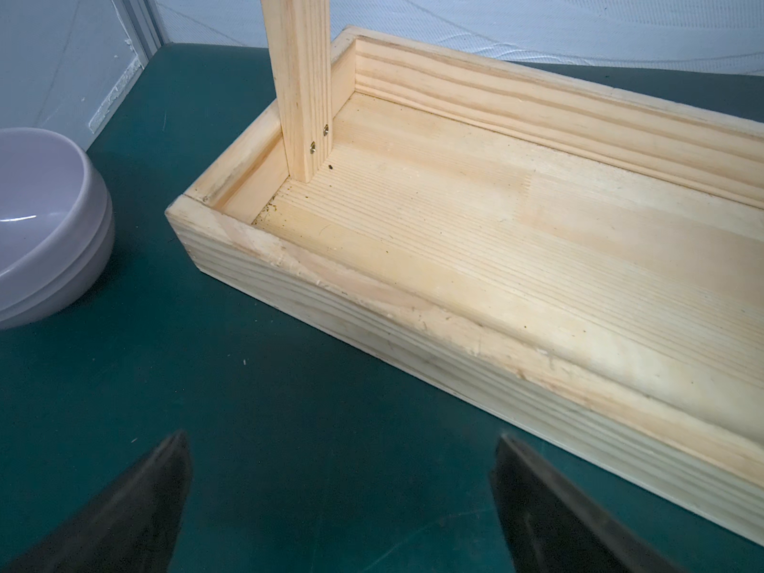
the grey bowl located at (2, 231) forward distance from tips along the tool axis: 0.14 meters
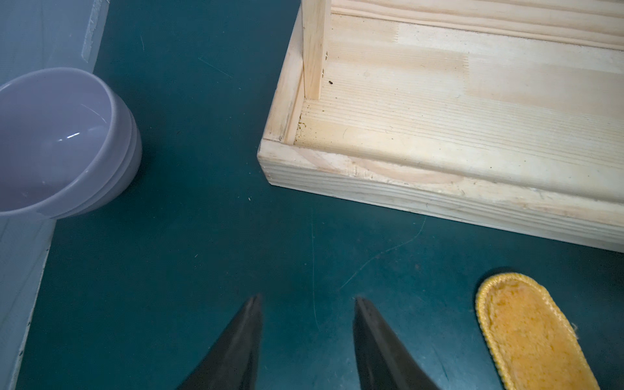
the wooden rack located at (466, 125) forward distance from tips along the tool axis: 0.16 meters
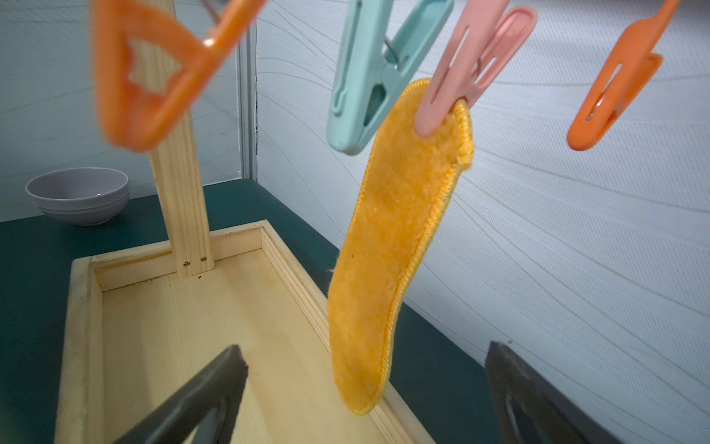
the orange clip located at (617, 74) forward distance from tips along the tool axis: 0.08 meters
